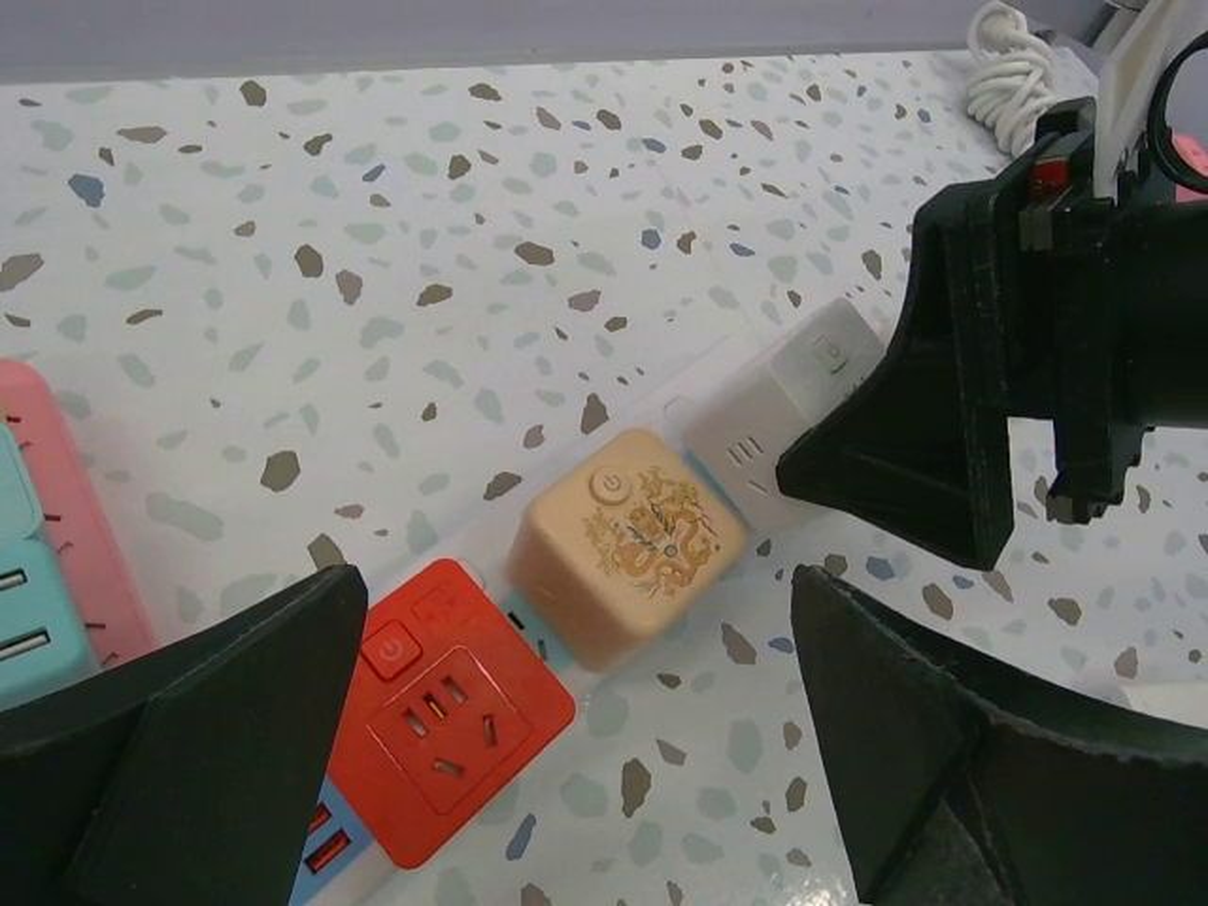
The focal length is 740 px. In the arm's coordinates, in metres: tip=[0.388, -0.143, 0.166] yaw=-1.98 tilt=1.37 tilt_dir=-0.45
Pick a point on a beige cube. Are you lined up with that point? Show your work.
Beige cube: pixel (618, 546)
Spot straight below the gripper: (529, 663)
Error right in the image ≈ 0.025 m
Error up in the image ≈ 0.037 m
Image right, in the arm's axes = (cos(yaw), sin(yaw)) = (cos(-1.98), sin(-1.98)) = (-0.398, -0.917)
Image up, in the arm's axes = (-sin(yaw), cos(yaw)) = (0.917, -0.398)
Move = error right × image right + error up × image up = 0.025 × (-0.398, -0.917) + 0.037 × (0.917, -0.398) = (0.024, -0.038) m
Target = tip + move = (0.388, -0.143) + (0.024, -0.038) = (0.412, -0.181) m
Distance to move = √(0.024² + (-0.038)²) = 0.045 m
Lined up (within 0.02 m)? 0.045 ≥ 0.02, so no
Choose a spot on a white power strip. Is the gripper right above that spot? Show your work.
White power strip: pixel (795, 385)
Spot straight below the gripper: (529, 663)
Error right in the image ≈ 0.081 m
Error up in the image ≈ 0.092 m
Image right, in the arm's axes = (cos(yaw), sin(yaw)) = (cos(-1.98), sin(-1.98)) = (-0.398, -0.917)
Image up, in the arm's axes = (-sin(yaw), cos(yaw)) = (0.917, -0.398)
Move = error right × image right + error up × image up = 0.081 × (-0.398, -0.917) + 0.092 × (0.917, -0.398) = (0.052, -0.111) m
Target = tip + move = (0.388, -0.143) + (0.052, -0.111) = (0.440, -0.254) m
Distance to move = √(0.052² + (-0.111)²) = 0.123 m
Lined up (within 0.02 m)? 0.123 ≥ 0.02, so no
